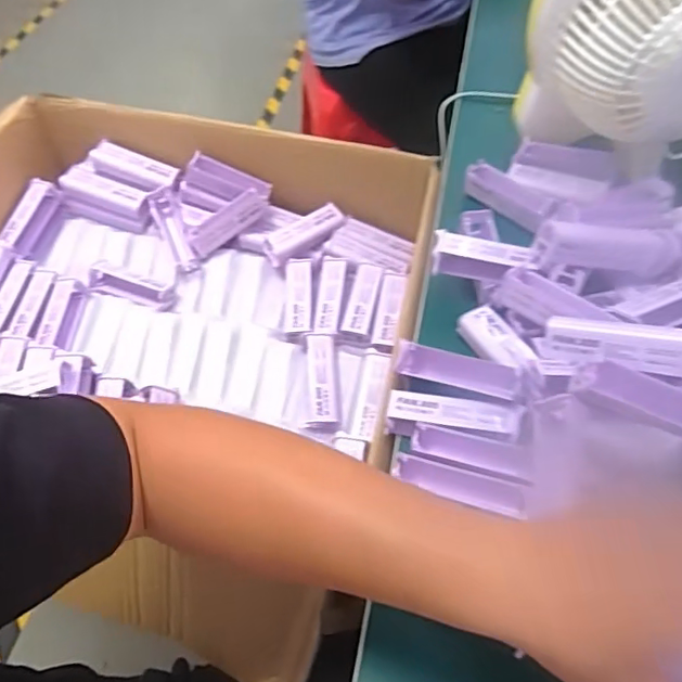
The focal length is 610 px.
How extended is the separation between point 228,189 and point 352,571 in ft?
1.806

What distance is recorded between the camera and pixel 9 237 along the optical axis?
723mm

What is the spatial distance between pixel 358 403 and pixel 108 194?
1.354 feet

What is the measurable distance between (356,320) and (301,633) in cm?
32.6

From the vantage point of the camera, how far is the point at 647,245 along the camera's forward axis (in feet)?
1.736

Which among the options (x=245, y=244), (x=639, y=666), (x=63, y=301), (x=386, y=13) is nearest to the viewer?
(x=639, y=666)

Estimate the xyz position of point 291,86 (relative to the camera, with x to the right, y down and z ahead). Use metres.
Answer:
(-0.182, -0.919, 2.270)

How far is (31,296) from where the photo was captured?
68.0 cm

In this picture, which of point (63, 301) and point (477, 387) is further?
point (63, 301)

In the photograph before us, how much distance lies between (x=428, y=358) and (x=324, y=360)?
0.172 meters

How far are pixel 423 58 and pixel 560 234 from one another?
2.586 feet

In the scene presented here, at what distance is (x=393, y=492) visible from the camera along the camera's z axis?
0.317 m

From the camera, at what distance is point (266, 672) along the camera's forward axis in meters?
0.495

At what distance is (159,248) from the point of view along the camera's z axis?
0.755 metres

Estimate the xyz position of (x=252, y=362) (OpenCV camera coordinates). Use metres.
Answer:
(-0.097, 0.024, 0.661)

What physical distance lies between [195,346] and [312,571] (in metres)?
0.410

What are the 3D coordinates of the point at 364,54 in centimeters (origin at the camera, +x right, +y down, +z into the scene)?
(4.5, -55.0, 121.6)

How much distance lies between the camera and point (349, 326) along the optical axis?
666 mm

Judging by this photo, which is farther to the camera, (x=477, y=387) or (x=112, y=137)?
(x=112, y=137)

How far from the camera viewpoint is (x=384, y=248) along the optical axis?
0.744 metres

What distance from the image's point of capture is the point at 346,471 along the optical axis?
32.7 centimetres

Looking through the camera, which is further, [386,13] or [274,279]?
[386,13]

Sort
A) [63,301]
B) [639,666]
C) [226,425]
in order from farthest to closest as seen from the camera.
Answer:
[63,301] > [226,425] > [639,666]
